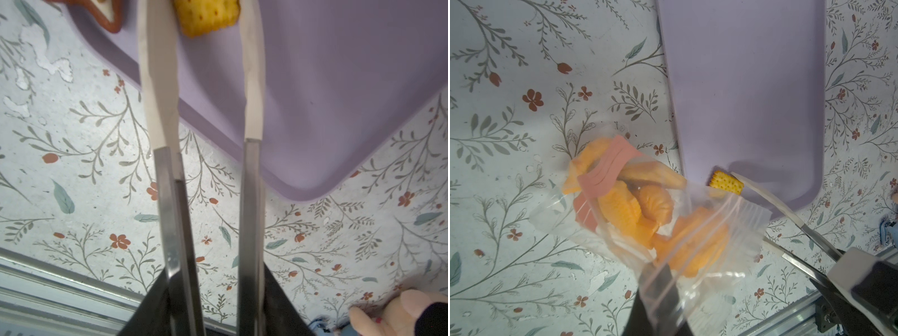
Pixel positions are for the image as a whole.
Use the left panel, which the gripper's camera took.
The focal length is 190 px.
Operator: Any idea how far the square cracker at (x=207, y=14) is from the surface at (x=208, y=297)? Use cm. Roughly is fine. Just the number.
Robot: 26
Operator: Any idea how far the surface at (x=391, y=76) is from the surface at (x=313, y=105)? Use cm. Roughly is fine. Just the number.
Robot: 6
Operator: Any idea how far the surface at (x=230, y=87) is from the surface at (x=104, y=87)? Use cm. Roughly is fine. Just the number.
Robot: 8
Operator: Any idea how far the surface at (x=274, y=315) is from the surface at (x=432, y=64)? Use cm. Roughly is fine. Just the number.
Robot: 20
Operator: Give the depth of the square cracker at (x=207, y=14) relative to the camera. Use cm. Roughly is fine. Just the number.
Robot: 10
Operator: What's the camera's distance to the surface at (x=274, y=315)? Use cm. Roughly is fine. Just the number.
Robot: 7
